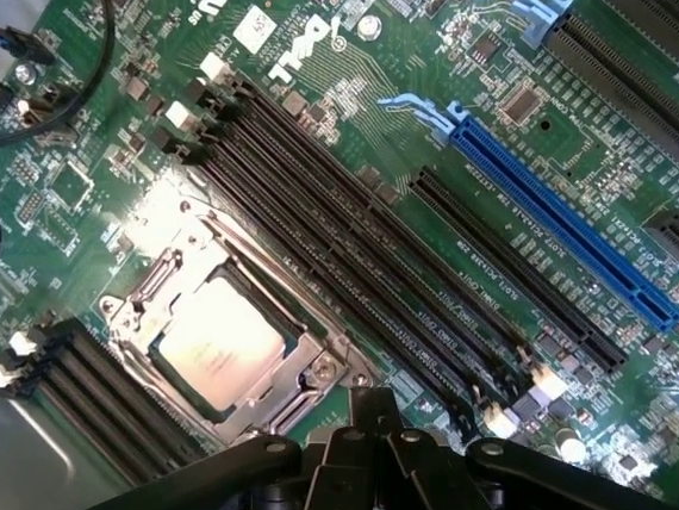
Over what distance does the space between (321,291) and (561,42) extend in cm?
11.1

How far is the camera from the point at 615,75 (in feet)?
0.463

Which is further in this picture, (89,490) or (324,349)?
(89,490)

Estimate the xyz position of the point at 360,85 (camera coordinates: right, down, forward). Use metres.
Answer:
(0.007, -0.059, 0.164)

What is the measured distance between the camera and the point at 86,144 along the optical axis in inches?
7.45

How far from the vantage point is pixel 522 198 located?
5.83 inches

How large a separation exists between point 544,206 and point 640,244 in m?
0.036

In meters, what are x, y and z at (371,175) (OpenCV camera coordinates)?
(0.011, -0.028, 0.167)

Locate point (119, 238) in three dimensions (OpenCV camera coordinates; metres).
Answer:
(-0.090, -0.007, 0.190)

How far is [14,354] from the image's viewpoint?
187 mm

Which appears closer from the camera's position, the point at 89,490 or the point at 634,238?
the point at 634,238

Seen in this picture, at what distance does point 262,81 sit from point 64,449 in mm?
180

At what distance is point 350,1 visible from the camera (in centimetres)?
16.2

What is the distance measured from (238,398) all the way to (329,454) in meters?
0.089

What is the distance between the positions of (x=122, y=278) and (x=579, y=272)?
17.4 centimetres

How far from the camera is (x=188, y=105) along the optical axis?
0.572 feet

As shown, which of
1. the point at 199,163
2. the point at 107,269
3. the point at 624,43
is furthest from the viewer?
the point at 107,269

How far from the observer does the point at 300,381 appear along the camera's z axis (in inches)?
6.86

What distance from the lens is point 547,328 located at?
0.159m

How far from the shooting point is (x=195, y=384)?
182 millimetres

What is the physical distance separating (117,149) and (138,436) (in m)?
0.121

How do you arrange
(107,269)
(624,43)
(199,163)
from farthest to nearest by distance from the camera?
(107,269) > (199,163) > (624,43)

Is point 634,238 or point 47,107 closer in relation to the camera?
point 634,238
